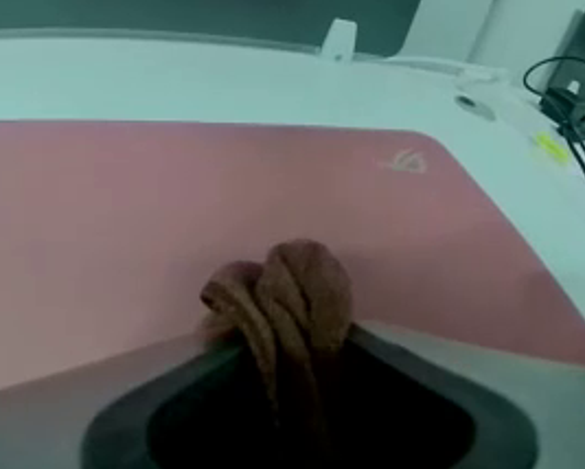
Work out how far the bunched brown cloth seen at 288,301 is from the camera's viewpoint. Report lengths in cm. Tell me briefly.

Approximately 10.1 cm.

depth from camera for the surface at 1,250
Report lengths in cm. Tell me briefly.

Maybe 13.9 cm.

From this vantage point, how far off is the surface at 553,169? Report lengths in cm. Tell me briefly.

That's 33.5 cm.

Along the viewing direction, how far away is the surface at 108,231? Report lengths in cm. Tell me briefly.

16.4 cm from the camera.

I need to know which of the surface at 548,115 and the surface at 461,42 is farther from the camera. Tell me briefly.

The surface at 461,42 is further.

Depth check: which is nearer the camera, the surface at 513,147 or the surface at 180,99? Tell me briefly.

The surface at 180,99 sits closer.

